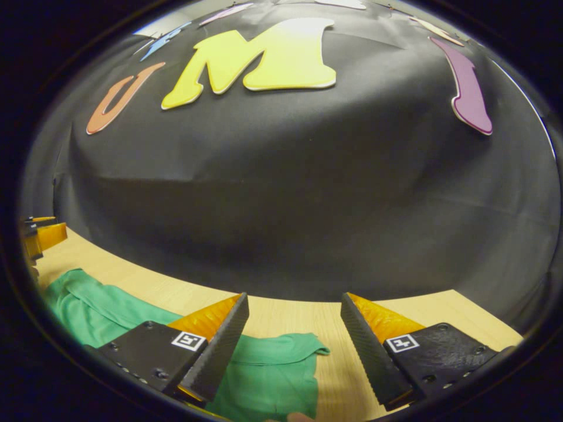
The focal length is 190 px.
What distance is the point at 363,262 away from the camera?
0.829ft

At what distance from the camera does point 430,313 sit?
0.582 ft

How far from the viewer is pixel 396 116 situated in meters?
0.198

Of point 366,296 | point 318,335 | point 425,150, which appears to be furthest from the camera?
point 366,296

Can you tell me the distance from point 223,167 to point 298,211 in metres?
0.127

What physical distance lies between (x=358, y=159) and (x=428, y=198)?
129 millimetres

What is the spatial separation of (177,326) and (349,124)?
0.956ft

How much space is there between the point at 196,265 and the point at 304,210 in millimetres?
218

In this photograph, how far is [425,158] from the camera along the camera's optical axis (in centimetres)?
20.3

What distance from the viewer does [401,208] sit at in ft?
0.748

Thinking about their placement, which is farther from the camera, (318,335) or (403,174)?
(403,174)

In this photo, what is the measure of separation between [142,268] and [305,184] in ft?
1.188

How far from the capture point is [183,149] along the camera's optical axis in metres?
0.257

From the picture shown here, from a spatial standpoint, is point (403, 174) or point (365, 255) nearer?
point (403, 174)

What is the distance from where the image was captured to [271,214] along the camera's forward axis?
0.845 ft

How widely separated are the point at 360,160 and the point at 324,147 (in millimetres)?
53

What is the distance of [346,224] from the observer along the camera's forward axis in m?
0.246

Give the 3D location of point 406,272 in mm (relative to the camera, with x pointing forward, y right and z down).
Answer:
(242, 204, 115)

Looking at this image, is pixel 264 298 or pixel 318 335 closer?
pixel 318 335

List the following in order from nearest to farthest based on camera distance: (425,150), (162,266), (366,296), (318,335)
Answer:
1. (318,335)
2. (425,150)
3. (366,296)
4. (162,266)

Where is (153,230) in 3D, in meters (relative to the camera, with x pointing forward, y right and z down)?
(0.290, -0.242, 0.039)

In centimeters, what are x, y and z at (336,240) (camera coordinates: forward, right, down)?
(25.3, 7.8, 4.7)

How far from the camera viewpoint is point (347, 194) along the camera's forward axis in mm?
238
